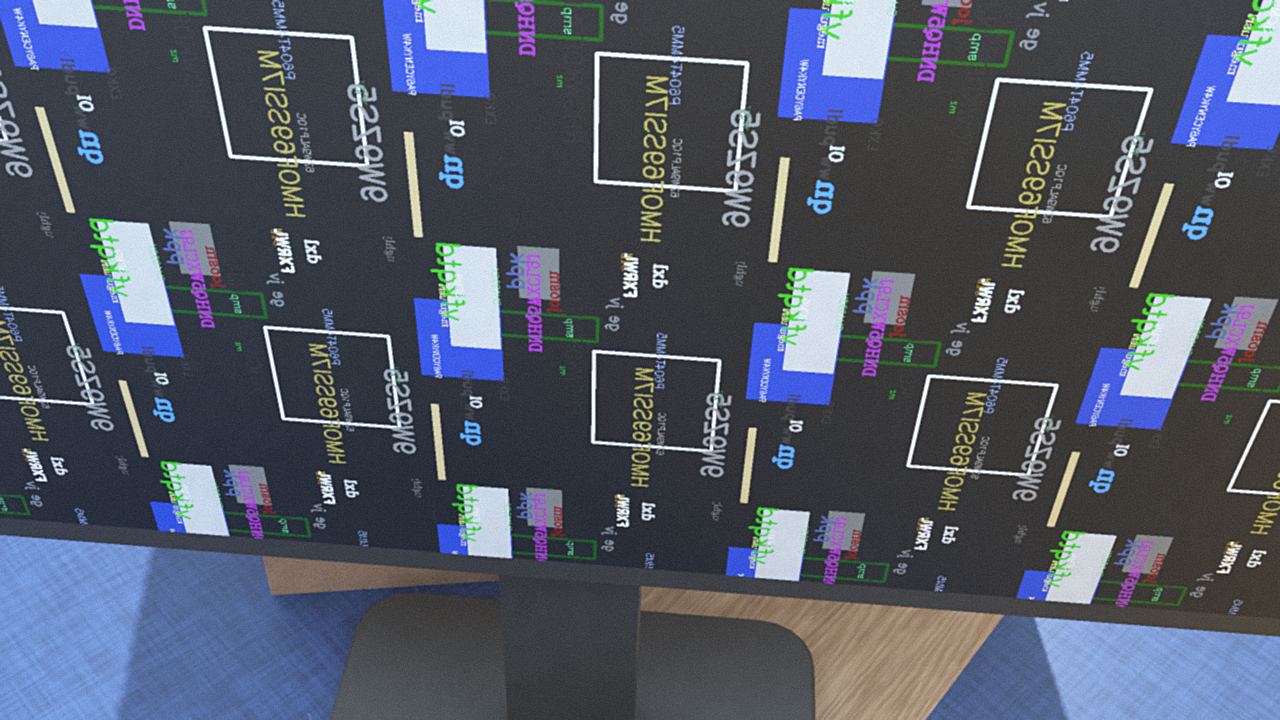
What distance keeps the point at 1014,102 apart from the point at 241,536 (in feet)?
1.051

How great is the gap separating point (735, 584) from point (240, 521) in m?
0.186

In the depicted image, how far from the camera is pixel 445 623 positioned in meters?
0.658

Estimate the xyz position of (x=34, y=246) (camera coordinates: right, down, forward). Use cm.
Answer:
(-18.9, -3.5, 42.8)

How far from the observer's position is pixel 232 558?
2.287ft

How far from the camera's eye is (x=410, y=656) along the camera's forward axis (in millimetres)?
643

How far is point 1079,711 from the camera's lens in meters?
0.644

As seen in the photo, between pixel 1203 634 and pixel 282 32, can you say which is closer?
pixel 282 32

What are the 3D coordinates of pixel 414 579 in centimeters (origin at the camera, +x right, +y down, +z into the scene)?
(-11.3, 11.0, 68.4)

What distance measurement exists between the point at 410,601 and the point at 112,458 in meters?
0.209

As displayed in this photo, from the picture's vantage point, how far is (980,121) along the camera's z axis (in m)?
0.373

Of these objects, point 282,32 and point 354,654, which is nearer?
point 282,32

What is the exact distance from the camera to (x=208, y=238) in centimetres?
42.0

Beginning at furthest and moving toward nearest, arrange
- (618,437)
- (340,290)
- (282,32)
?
(618,437) → (340,290) → (282,32)

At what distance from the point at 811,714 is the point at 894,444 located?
21.6 centimetres

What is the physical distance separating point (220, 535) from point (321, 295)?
5.25 inches

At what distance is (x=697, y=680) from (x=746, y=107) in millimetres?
342

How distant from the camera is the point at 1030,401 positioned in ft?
1.441

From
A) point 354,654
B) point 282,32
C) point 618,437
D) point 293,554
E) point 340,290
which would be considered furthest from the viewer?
point 354,654

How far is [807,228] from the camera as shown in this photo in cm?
40.1

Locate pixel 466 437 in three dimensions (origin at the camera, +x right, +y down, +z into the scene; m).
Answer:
(-0.060, 0.027, 0.470)

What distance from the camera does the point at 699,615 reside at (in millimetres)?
667
